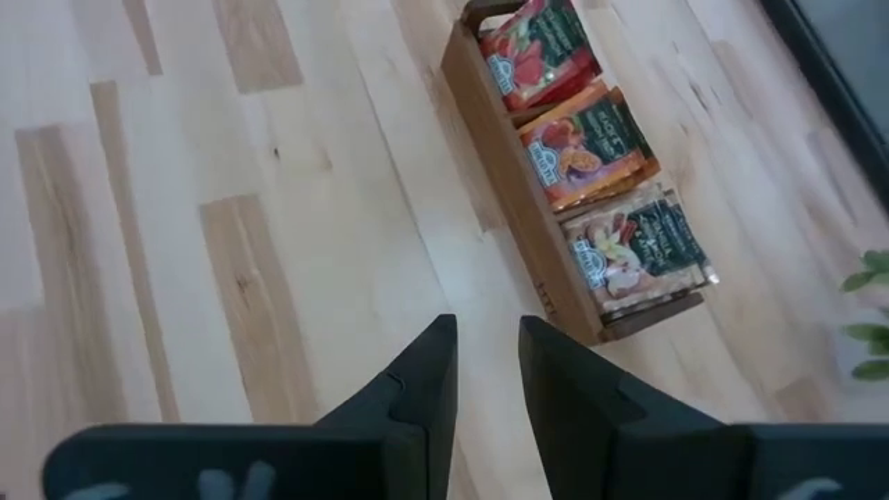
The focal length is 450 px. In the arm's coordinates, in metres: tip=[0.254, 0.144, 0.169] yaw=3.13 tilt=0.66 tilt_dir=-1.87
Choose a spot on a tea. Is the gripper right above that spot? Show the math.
Tea: at (597, 146)
Where the gripper would land: (398, 360)
Gap right in the picture ≈ 0.118 m
Gap up in the picture ≈ 0.134 m
Picture right, in the arm's axes = (cos(yaw), sin(yaw)) = (cos(3.13), sin(3.13)) = (-1.000, 0.012)
Picture up, in the arm's axes = (-sin(yaw), cos(yaw)) = (-0.012, -1.000)
Move = gap right × picture right + gap up × picture up = 0.118 × (-1.000, 0.012) + 0.134 × (-0.012, -1.000) = (-0.120, -0.133) m
New position = tip + move = (0.254, 0.144) + (-0.120, -0.133) = (0.134, 0.011) m
Length of the move = √((-0.120)² + (-0.133)²) = 0.179 m
Lined up (within 0.02 m)? 0.179 ≥ 0.02, so no
